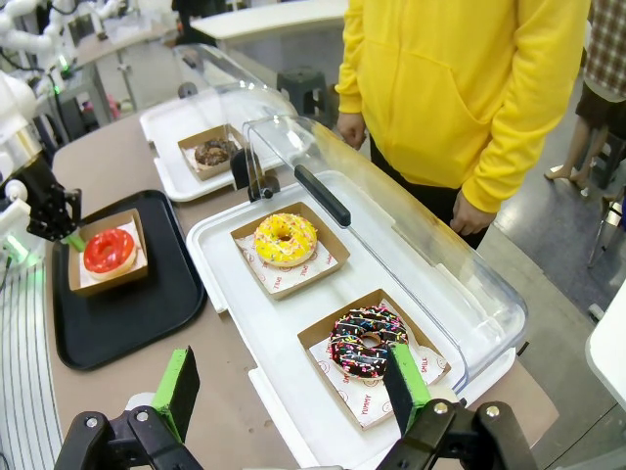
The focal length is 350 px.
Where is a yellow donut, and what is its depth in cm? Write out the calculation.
Position in the image: (286, 237)
Edge pixels: (254, 240), (316, 240)
Span in the image = 316 - 254 = 62 px
True span: about 9.1 cm
Distance = focal length * true span / span in the image = 350 * 9.1 / 62 = 51.4 cm
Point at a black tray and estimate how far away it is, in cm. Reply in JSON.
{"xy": [101, 327], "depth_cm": 46.5}
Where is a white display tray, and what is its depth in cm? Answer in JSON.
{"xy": [270, 323], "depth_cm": 46.1}
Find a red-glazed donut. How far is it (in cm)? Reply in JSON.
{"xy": [110, 250], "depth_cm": 49.1}
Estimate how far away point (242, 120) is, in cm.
54.1
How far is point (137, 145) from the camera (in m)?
0.81
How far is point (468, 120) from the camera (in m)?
0.47
